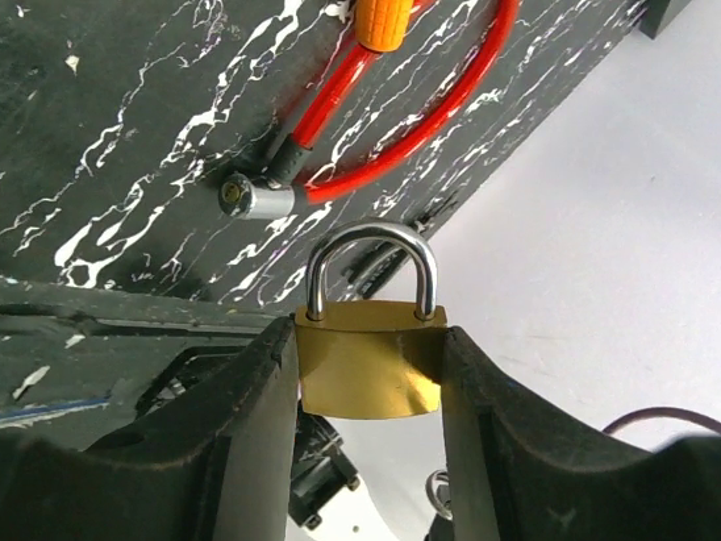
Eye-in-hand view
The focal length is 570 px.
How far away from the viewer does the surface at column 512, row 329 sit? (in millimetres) around 743 mm
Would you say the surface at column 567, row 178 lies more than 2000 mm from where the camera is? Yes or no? no
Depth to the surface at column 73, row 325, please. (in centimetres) around 31.6 cm
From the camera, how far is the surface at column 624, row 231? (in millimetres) around 722 mm
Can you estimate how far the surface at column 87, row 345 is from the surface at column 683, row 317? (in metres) around 0.664 m
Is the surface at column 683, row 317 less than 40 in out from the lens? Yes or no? yes
